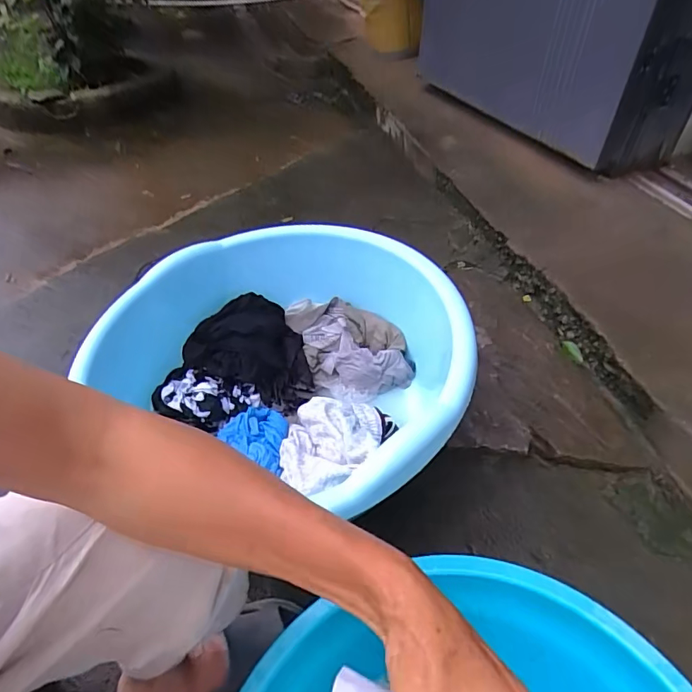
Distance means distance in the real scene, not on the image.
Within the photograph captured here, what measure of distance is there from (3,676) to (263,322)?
1.958 feet

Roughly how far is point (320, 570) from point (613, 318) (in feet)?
2.69

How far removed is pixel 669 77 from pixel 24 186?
1.88 metres

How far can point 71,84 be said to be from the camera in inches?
71.05

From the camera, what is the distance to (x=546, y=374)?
0.90 m

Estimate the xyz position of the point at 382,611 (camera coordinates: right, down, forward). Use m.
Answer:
(0.020, 0.144, 0.261)

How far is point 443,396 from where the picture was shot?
0.61m

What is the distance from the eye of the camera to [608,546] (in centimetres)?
69.2

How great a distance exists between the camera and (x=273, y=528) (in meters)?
0.28

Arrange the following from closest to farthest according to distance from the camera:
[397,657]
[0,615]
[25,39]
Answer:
1. [397,657]
2. [0,615]
3. [25,39]

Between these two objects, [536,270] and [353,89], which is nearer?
[536,270]

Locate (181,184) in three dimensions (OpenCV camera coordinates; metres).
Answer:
(-0.521, -0.512, 1.527)

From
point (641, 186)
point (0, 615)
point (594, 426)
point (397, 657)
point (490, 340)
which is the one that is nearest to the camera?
point (397, 657)

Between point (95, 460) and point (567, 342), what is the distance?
91.8 centimetres

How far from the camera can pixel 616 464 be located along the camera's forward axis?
78.3cm

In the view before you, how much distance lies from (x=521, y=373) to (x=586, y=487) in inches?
8.98

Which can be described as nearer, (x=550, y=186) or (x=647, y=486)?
(x=647, y=486)

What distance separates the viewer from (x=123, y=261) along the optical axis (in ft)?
4.12

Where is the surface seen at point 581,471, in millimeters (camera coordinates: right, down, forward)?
(383, 204, 783)

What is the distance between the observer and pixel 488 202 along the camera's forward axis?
133.8cm

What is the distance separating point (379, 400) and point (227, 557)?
0.59 m

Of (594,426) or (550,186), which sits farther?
(550,186)

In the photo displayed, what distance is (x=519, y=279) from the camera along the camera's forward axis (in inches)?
43.55
